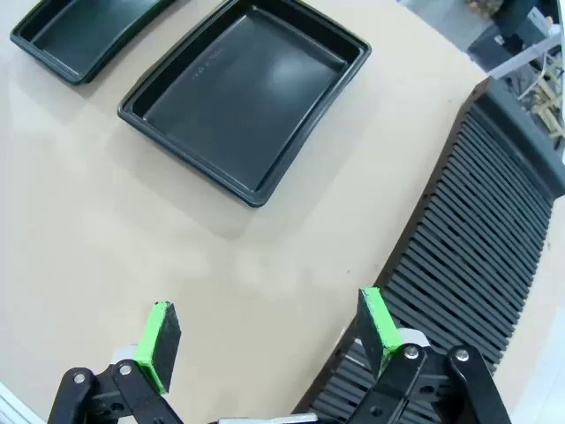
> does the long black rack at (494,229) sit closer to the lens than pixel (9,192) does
no
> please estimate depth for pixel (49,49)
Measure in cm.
approx. 23.2 cm
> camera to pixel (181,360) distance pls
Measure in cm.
approx. 23.0 cm
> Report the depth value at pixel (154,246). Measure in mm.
approx. 238 mm
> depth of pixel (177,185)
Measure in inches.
approx. 9.7 in
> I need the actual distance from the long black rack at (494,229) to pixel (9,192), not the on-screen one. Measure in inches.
approx. 18.6 in
